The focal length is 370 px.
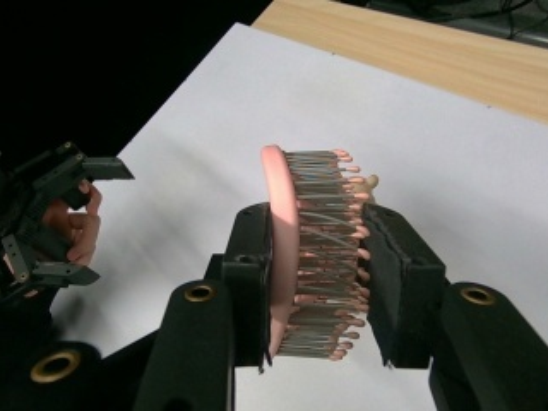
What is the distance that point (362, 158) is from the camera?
15.09 inches

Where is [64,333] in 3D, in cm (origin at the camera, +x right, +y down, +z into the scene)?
(-25.4, 15.5, 45.1)

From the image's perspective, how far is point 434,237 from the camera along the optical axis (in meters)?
0.32

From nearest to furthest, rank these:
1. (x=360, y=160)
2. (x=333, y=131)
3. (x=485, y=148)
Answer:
(x=485, y=148), (x=360, y=160), (x=333, y=131)

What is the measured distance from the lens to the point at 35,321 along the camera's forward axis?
0.39 metres

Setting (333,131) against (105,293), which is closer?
(333,131)

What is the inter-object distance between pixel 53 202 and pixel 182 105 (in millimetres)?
244

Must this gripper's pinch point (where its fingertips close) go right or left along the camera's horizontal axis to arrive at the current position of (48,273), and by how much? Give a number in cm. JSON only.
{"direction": "left", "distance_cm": 17.1}

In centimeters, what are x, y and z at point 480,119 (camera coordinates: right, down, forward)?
(19.6, -8.2, 34.9)

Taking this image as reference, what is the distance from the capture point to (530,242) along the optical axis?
0.29 m

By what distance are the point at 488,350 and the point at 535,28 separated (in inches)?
59.52

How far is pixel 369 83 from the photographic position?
16.65 inches

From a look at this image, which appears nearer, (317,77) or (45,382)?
(45,382)

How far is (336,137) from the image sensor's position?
40.8 cm

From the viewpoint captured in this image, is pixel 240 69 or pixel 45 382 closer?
pixel 45 382

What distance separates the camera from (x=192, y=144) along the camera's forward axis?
0.50 meters

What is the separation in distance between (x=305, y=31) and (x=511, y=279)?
426mm

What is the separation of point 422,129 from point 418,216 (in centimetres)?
9.6

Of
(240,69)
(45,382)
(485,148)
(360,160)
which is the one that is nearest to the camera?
(45,382)

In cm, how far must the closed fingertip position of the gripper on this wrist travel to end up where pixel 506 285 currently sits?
24.5

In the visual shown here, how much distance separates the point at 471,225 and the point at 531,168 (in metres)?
0.07

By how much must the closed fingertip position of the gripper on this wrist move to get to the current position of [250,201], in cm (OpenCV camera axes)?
(-3.6, -1.1, 30.7)

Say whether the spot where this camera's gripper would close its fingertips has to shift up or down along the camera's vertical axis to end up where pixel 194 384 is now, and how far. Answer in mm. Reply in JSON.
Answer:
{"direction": "down", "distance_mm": 17}

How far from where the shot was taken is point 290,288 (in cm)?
9.4

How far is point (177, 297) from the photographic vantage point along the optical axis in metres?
0.07

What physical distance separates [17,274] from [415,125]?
0.37 meters

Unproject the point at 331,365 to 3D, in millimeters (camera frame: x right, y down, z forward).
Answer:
(48, 133, 309)
